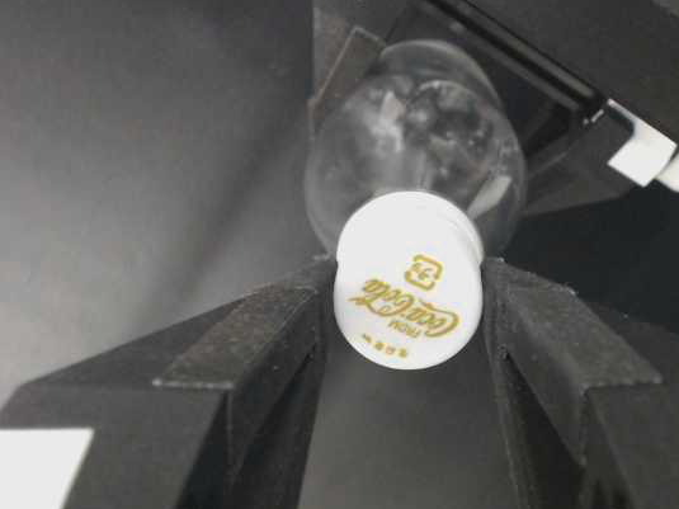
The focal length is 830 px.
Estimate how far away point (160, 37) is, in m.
0.333
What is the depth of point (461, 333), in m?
0.158
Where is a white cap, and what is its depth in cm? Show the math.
Pixel: (408, 292)
Edge pixels: (406, 368), (410, 192)
Apparent size = √((410 - 406)² + (368 - 192)²) = 176 px
Actual size ≈ 3.5 cm
Distance from the camera = focal length × actual size / apparent size = 830 × 3.5 / 176 = 16.5 cm
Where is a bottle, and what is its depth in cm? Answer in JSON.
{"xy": [415, 170], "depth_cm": 21.0}
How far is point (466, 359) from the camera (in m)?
0.381
